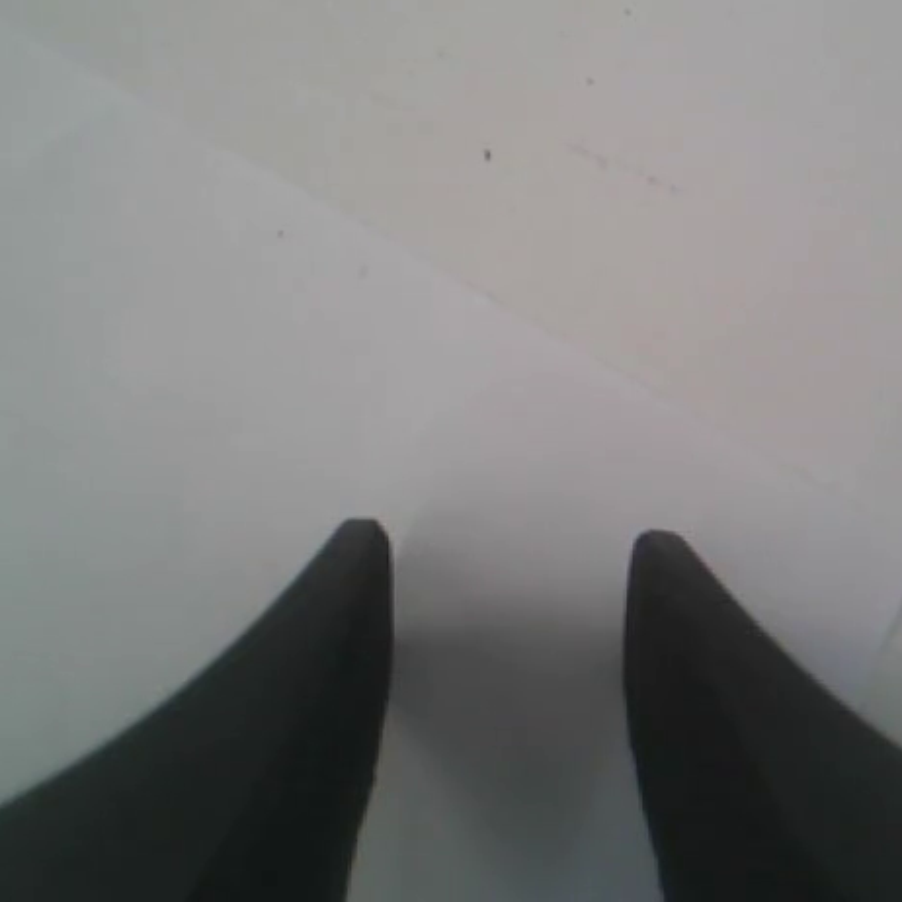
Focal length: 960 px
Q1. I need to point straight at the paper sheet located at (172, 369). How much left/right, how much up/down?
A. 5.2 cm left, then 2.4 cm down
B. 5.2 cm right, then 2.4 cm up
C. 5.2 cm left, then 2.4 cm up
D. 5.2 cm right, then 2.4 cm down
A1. C

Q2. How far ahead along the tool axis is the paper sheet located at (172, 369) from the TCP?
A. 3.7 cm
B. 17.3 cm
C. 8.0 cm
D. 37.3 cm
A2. A

